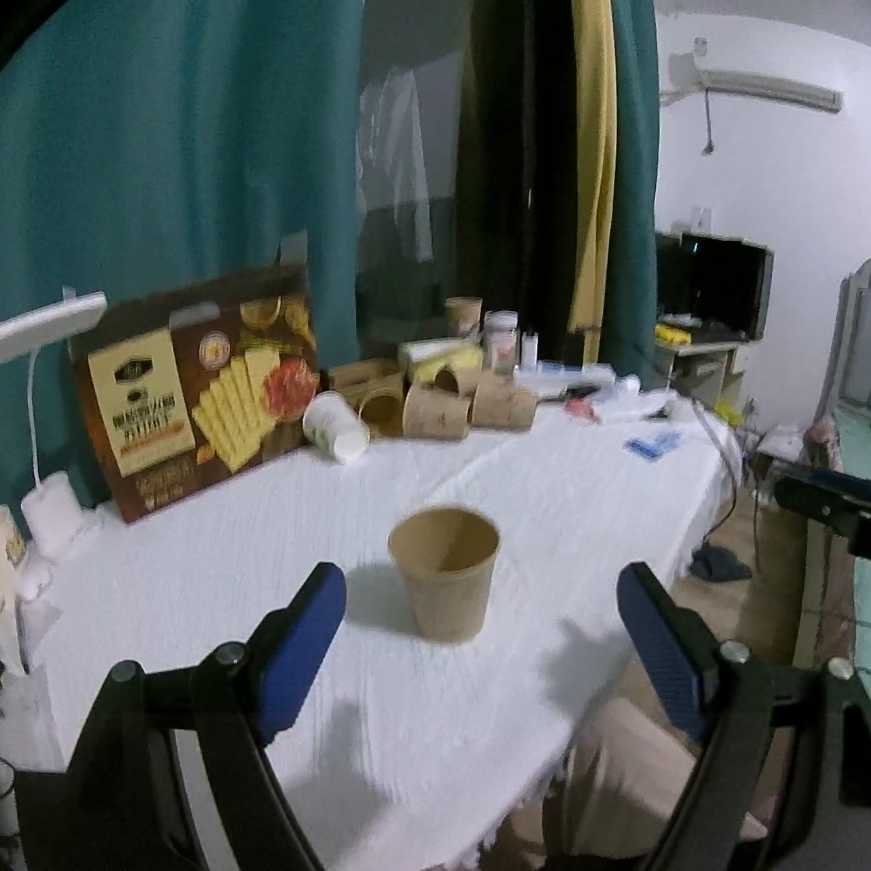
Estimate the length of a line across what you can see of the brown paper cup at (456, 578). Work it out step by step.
Physical size: about 10.2 cm
Edges: (431, 507), (476, 634)
Size in the image = sqrt((476 - 431)^2 + (634 - 507)^2) = 135 px
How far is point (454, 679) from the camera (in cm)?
26.2
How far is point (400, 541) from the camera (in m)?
0.281
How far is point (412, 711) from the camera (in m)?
0.237
